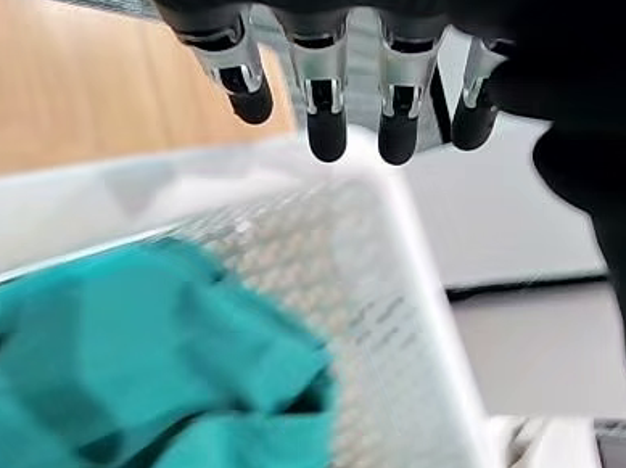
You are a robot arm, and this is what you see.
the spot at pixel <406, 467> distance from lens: 10 in
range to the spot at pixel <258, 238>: 10 in
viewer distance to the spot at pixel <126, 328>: 8 in
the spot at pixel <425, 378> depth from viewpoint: 9 in
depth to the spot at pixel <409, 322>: 9 in
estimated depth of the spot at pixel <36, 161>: 10 in
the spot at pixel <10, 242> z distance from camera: 5 in
